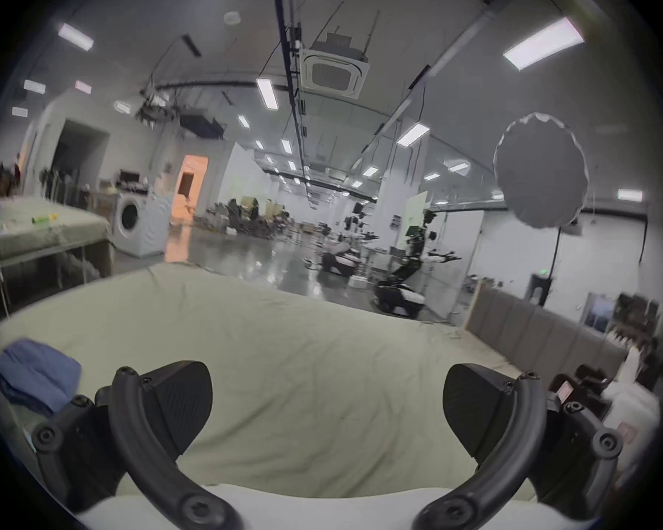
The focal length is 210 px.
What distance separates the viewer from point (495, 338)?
0.960 meters

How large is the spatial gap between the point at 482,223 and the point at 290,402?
321.1cm

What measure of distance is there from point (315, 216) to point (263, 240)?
8.641 feet

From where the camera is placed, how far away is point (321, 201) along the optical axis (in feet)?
26.277

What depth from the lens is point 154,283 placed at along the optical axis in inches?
25.82

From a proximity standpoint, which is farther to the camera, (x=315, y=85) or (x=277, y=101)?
(x=277, y=101)

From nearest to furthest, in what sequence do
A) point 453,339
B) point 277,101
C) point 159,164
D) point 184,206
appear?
1. point 453,339
2. point 277,101
3. point 159,164
4. point 184,206

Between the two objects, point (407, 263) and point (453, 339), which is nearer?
point (453, 339)

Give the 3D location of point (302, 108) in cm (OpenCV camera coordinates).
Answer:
(-108.3, -586.8, 632.4)

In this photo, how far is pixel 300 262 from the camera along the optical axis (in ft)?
15.040

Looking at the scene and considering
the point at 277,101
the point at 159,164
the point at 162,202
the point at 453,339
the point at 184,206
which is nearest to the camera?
the point at 453,339

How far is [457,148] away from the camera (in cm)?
607.3

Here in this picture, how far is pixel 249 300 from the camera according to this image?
33.51 inches

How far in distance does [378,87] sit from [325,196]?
14.936 ft

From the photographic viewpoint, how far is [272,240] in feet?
22.368

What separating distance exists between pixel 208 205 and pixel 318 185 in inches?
168.44

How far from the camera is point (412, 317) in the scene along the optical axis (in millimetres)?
2765

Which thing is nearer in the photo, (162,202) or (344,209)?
(162,202)

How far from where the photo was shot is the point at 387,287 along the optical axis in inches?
108.57

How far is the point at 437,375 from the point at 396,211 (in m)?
6.265

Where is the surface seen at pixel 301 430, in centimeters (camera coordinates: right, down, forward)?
(-5.6, 31.7, 31.3)

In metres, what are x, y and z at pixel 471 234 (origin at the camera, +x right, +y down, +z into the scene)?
(2.092, -0.447, 2.637)

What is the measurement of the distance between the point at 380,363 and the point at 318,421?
353 mm
